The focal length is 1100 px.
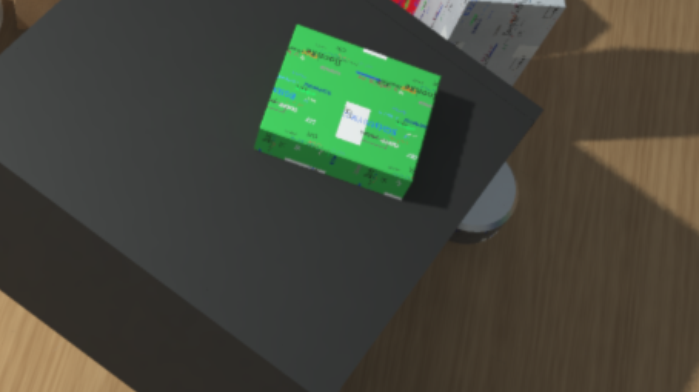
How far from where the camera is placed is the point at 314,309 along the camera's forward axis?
23.97 inches

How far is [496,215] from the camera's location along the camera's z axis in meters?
0.900

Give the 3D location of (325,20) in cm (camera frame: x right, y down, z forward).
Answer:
(-1.5, -10.9, 69.1)

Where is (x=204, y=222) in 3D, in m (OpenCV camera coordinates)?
(-0.081, 0.015, 0.617)

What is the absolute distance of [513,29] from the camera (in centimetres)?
79.9

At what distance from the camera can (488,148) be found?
0.678 metres

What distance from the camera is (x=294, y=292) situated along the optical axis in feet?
2.003

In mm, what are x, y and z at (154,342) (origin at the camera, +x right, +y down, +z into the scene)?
(-122, 91, 688)

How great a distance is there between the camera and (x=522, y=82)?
3.300 ft

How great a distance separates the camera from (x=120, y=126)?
2.070 feet

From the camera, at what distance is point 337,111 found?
24.96 inches

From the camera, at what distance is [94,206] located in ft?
1.991
